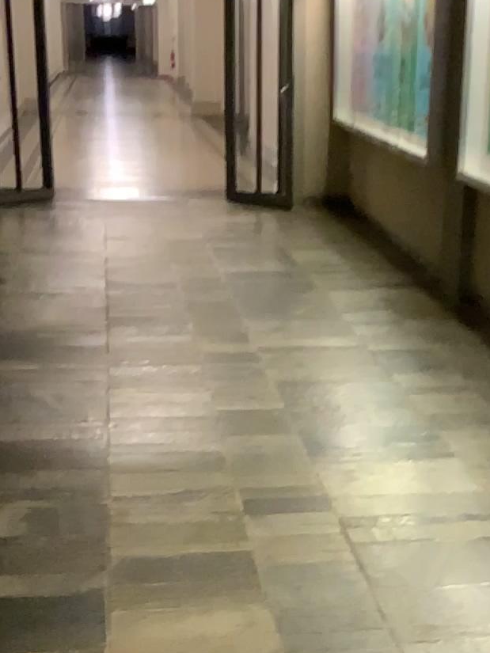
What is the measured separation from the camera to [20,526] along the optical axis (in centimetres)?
402

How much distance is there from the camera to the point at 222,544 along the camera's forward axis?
153 inches

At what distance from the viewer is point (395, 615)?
3.40 m

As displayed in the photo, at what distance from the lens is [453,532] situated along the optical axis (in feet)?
13.0
